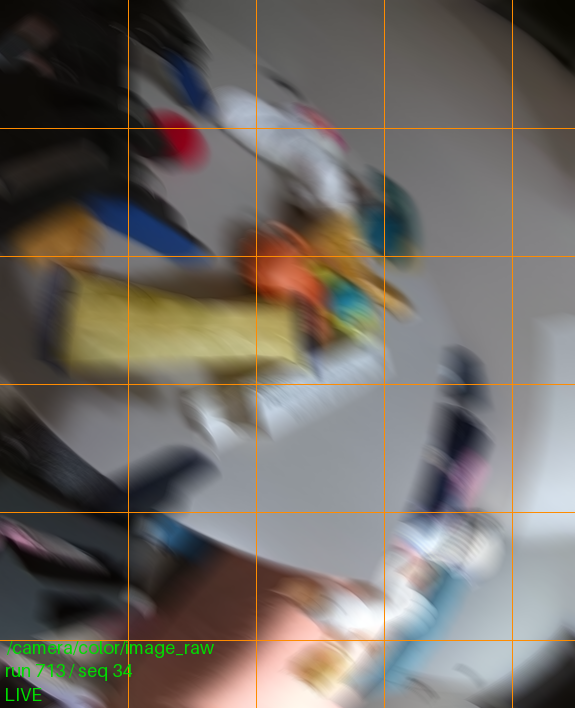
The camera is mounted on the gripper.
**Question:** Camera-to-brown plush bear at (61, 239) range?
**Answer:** approximately 8.5 cm

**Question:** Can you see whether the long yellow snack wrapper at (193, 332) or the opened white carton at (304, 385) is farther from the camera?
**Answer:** the opened white carton

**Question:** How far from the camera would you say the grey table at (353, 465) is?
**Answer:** approximately 22.4 cm

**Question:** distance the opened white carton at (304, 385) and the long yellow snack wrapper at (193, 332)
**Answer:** approximately 7.4 cm

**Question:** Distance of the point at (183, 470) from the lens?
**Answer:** approximately 9.1 cm

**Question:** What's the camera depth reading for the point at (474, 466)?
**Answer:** approximately 50.7 cm

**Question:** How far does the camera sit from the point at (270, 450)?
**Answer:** approximately 17.2 cm

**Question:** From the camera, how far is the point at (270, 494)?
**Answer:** approximately 16.7 cm

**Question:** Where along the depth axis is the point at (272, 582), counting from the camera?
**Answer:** approximately 55.7 cm

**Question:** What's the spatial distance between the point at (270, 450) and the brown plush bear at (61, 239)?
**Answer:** approximately 17.1 cm

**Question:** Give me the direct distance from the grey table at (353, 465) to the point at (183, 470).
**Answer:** approximately 17.8 cm

